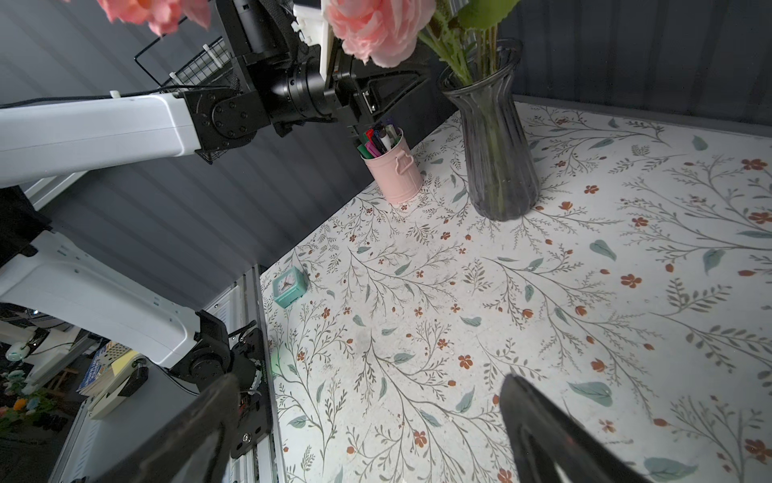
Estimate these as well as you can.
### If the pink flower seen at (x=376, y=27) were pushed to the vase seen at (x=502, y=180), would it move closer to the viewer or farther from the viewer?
farther

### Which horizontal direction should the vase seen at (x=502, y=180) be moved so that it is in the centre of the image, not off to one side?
left

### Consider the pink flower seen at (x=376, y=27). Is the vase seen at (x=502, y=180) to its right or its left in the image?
right

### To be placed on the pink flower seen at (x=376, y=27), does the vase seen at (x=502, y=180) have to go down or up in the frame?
up

